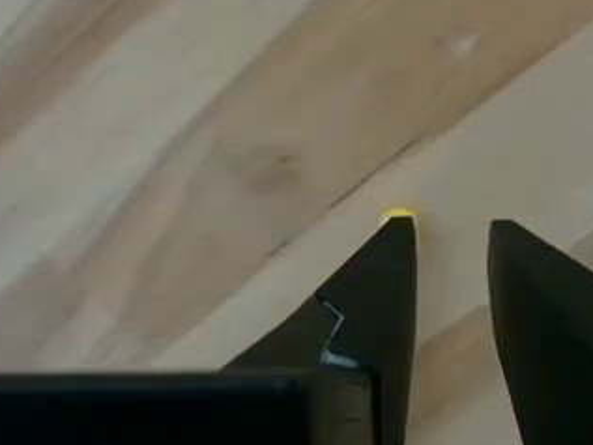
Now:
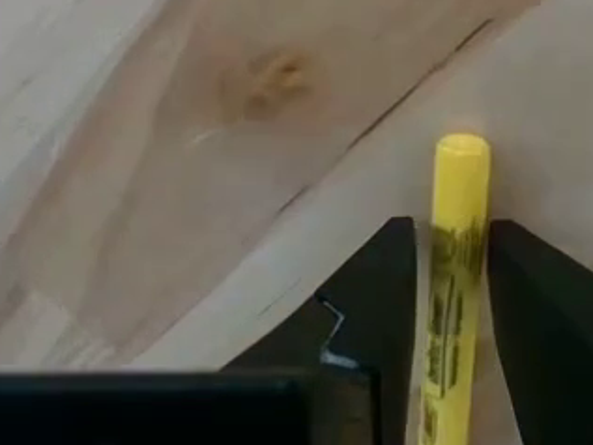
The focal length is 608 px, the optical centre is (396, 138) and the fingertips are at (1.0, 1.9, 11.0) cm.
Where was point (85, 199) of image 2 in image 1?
[132, 239]
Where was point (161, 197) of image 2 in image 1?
[187, 241]
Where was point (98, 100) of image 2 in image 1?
[145, 176]
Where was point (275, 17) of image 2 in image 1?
[275, 127]
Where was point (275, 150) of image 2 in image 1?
[271, 213]
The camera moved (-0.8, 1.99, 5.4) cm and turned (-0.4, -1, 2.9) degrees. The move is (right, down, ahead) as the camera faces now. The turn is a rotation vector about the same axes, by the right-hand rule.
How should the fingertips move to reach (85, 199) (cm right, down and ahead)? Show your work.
Match in image 1: (132, 239)
Lens distortion: small
With the camera's turn undone = (132, 239) rotated by (0.4, 1, -2.9) degrees = (150, 247)
Parallax in x = 150 - 85 = 65 px
Pixels from centre = 150 - 396 = -246 px
Depth = (focal length * move right - pixels from centre * move ahead) / parallax = (608 * (-0.8) - (-246) * 5.4) / 65 = (-486.4 - (-1328.4)) / 65 = 842 / 65 = 13.0 cm
Right of the camera = (x - centre x) * depth / focal length = (85 - 396) * 13.0 / 608 = -6.6 cm
Down from the camera = (y - centre y) * depth / focal length = (199 - 138) * 13.0 / 608 = 1.3 cm
From the fingertips = (right, down, depth) - fingertips = (-6.6, 1.3, 13.0) - (1.0, 1.9, 11.0) = (-7.6, -0.6, 2.0) cm
Would the fingertips close on that exact spot? no
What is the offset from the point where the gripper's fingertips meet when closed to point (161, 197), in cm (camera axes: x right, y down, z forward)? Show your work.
Match in image 1: (187, 241)
Lens distortion: small
With the camera's turn undone = (187, 241) rotated by (0.4, 1, -2.9) degrees = (204, 246)
Parallax in y = 246 - 197 = 49 px
Pixels from centre = 246 - 138 = 108 px
Depth = (focal length * move down - pixels from centre * move ahead) / parallax = (608 * 1.99 - 108 * 5.4) / 49 = (1209.92 - 583.2) / 49 = 626.72 / 49 = 12.8 cm
Right of the camera = (x - centre x) * depth / focal length = (161 - 396) * 12.8 / 608 = -4.9 cm
Down from the camera = (y - centre y) * depth / focal length = (197 - 138) * 12.8 / 608 = 1.2 cm
From the fingertips = (right, down, depth) - fingertips = (-4.9, 1.2, 12.8) - (1.0, 1.9, 11.0) = (-5.9, -0.7, 1.8) cm
Would the fingertips close on that exact spot? no
